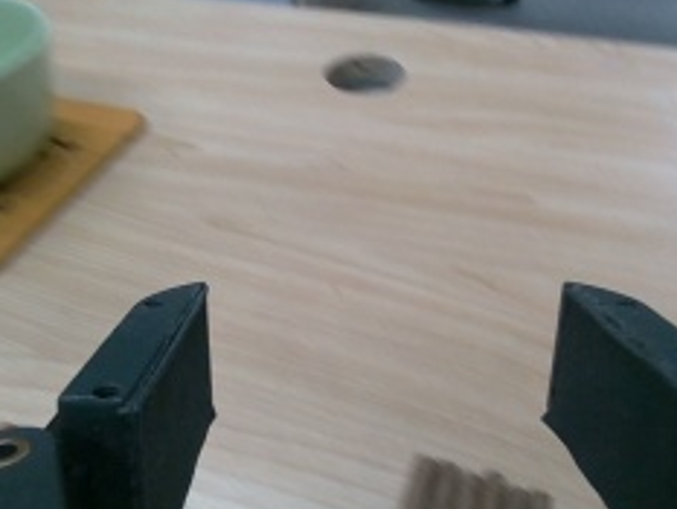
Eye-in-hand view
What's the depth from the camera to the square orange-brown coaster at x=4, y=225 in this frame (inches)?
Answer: That's 11.6 inches.
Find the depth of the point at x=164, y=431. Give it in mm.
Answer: That's 77 millimeters.
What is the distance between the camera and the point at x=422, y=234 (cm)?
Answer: The point at x=422, y=234 sits about 28.7 centimeters away.
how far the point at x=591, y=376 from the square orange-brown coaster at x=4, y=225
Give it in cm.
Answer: About 28.4 centimeters apart.
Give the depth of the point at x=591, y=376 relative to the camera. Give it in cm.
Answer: Approximately 9.0 centimeters.
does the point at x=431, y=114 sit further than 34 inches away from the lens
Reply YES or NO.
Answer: NO
